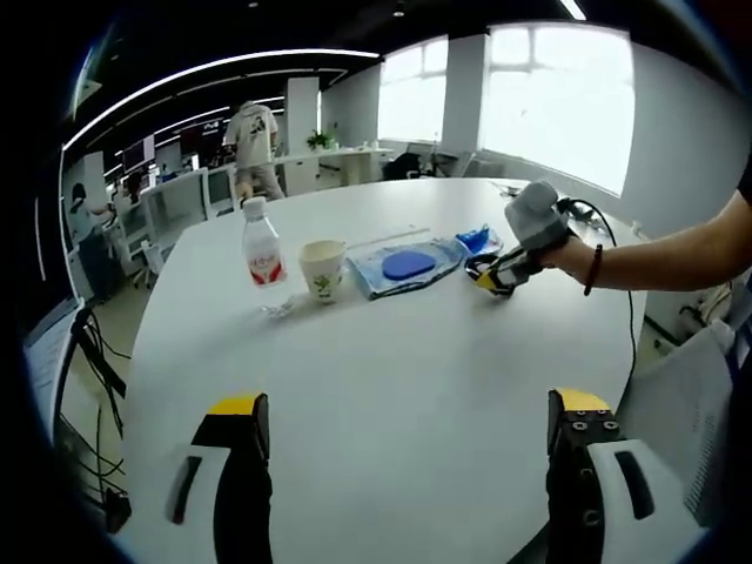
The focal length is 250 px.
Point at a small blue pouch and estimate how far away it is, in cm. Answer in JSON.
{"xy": [474, 239], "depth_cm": 53.5}
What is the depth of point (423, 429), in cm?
22.2
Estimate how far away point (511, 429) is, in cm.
21.6
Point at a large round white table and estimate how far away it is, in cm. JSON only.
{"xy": [388, 353], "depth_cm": 30.4}
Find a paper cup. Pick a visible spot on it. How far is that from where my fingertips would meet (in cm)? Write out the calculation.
Where the fingertips would meet: at (395, 386), depth ~ 12.4 cm
Paper cup: at (322, 268), depth ~ 33.3 cm
Ahead = object depth - fingertip depth = 33.3 - 12.4 = 20.9 cm
Right of the fingertips ~ -10.5 cm
Down from the fingertips ~ -8.1 cm
Total distance = sqrt(ahead**2 + right**2 + down**2) = sqrt(20.9**2 + (-10.5)**2 + (-8.1)**2) = 24.8 cm
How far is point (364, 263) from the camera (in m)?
0.456
